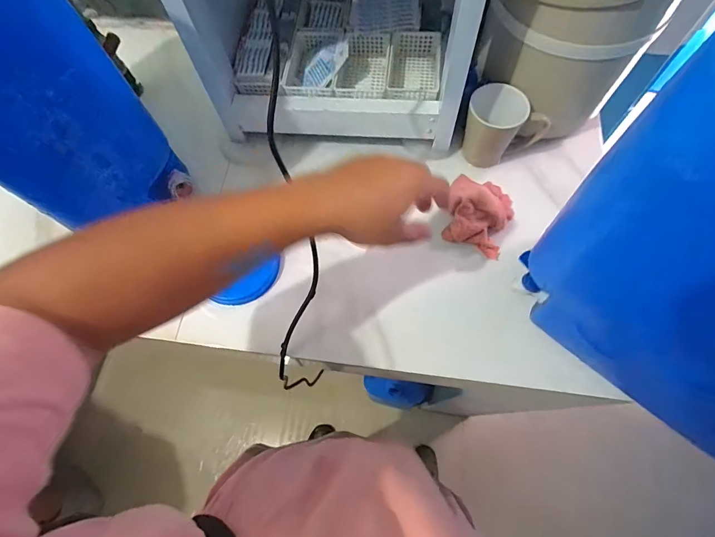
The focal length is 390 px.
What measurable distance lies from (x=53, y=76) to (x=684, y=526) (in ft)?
5.876

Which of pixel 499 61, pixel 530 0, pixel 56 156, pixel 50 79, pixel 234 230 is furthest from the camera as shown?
pixel 499 61

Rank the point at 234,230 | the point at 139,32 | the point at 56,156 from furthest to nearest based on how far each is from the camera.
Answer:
the point at 139,32 → the point at 56,156 → the point at 234,230

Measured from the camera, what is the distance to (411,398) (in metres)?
0.962

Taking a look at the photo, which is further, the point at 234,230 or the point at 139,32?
the point at 139,32

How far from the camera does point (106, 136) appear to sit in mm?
420

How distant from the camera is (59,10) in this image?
1.089 ft

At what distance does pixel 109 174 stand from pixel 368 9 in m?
0.454

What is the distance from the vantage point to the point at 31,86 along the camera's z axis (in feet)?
1.112

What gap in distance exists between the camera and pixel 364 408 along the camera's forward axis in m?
1.364

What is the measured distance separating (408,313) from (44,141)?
0.448 metres

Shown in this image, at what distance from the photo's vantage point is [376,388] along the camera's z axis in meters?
0.978

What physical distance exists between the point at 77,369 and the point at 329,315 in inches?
12.34

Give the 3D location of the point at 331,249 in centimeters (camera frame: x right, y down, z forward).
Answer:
(-3.8, -2.7, 56.3)

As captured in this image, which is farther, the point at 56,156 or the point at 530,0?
the point at 530,0

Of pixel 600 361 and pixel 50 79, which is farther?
pixel 600 361

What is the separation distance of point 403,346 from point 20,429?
1.350ft

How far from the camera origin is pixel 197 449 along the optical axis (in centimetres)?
142.3

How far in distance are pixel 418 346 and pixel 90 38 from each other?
1.630ft

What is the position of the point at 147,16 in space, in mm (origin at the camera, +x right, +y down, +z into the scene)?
(-431, -515, 790)

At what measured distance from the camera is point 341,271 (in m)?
0.531

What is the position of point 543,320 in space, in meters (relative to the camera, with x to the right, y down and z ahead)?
(0.229, 0.064, 0.476)

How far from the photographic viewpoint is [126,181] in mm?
467
